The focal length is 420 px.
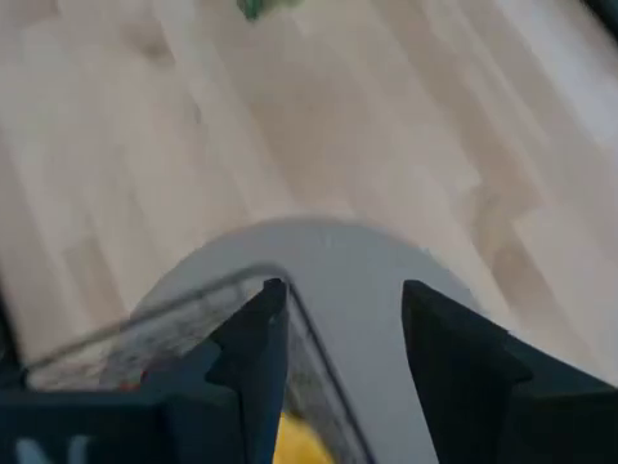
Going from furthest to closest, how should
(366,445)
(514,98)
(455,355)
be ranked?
(514,98) → (366,445) → (455,355)

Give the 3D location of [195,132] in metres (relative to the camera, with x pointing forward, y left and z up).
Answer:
(0.430, 0.118, 0.103)

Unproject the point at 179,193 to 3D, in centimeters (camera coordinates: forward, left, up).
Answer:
(41.0, 12.9, 3.8)

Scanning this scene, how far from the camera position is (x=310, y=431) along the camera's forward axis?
0.355m

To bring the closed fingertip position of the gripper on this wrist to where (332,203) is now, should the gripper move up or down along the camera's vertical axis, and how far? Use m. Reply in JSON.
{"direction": "up", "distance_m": 0.048}

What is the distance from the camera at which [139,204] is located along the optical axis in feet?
1.328

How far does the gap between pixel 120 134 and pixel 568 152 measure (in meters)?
0.475

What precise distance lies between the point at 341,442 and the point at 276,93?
348mm

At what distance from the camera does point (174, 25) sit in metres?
0.462

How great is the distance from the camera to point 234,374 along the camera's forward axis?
60mm

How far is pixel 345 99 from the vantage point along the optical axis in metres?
0.451

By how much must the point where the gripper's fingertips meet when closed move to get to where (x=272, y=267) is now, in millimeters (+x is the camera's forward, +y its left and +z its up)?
(284, 44, -15)

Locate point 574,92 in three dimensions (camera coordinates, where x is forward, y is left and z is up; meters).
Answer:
(0.472, -0.301, 0.158)

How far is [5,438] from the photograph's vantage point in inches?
1.33

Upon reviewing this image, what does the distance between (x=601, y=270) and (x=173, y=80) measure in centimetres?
48.3

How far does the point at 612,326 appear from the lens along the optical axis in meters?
0.401

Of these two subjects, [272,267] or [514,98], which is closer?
[272,267]

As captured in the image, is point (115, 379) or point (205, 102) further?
point (205, 102)

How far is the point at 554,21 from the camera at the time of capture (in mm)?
498

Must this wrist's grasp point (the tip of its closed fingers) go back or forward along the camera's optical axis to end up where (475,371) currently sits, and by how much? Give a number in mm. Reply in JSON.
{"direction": "back", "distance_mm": 40}

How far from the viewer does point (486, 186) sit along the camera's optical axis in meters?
0.434

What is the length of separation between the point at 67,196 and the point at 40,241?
0.162 ft

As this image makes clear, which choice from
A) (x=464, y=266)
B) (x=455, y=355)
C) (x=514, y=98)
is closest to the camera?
(x=455, y=355)

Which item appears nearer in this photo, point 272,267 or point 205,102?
point 272,267

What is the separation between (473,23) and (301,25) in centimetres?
20.2

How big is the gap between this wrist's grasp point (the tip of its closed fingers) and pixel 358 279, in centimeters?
29.0

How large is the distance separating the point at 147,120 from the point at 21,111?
0.130 m
